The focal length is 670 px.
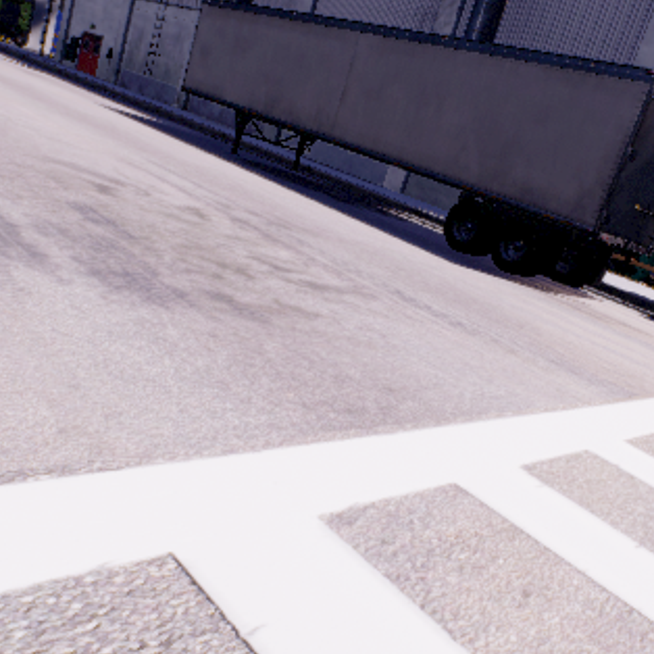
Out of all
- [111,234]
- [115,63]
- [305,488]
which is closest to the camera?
[305,488]

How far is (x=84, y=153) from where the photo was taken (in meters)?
9.79

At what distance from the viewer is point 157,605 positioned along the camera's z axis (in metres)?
1.79

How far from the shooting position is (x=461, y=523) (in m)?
2.61

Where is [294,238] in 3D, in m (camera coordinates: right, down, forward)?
(-0.35, -1.08, 8.31)

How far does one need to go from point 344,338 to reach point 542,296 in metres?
6.78

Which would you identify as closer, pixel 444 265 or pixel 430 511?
pixel 430 511

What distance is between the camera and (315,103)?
1686 centimetres

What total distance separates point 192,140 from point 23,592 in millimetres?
19079

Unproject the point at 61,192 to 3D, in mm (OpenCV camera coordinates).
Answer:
(-2416, -1245, 6613)

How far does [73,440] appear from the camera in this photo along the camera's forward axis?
96.7 inches

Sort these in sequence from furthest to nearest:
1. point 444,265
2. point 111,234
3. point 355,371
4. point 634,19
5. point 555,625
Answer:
point 634,19
point 444,265
point 111,234
point 355,371
point 555,625

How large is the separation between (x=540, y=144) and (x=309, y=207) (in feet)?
14.5

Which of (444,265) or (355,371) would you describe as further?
(444,265)

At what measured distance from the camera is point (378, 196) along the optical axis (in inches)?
760

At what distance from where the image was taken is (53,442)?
241 cm

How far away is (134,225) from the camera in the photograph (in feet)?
20.3

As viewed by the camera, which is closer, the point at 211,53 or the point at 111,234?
the point at 111,234

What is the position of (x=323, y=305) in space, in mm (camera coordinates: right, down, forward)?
(5, -173, 5458)

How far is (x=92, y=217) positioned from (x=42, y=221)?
69cm

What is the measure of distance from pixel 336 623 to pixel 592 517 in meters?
1.66

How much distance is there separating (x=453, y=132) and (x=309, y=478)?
12102 mm

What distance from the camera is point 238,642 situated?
1727 mm
